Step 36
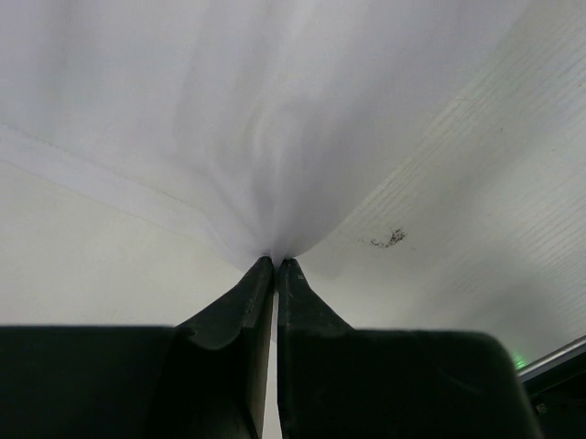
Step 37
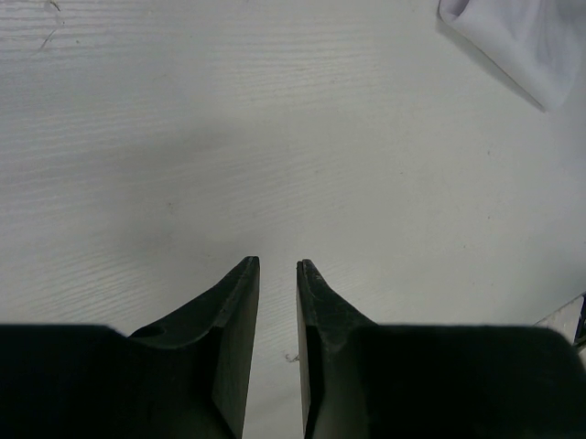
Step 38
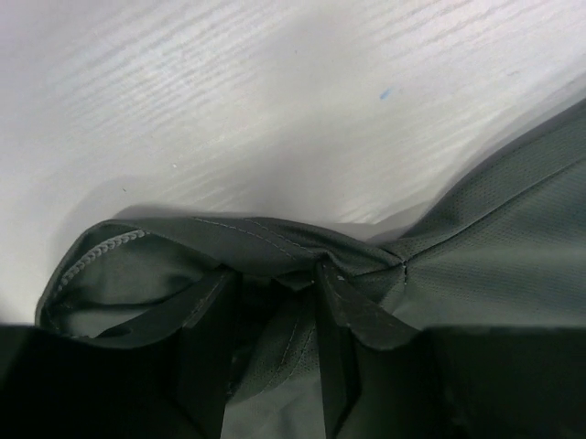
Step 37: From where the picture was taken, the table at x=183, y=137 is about 20 cm away.
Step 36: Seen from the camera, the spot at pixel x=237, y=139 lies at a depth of 15 cm.
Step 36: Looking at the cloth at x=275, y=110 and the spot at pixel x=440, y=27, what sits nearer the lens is the spot at pixel x=440, y=27.
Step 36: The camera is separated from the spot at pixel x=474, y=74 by 13 cm.
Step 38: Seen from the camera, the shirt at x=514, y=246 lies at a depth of 14 cm.
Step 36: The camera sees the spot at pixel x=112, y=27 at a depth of 13 cm.
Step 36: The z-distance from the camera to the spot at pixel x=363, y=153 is 15 cm.
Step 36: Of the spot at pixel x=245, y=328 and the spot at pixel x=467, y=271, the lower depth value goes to the spot at pixel x=245, y=328.
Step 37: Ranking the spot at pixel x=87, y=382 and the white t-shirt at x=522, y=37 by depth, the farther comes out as the white t-shirt at x=522, y=37.
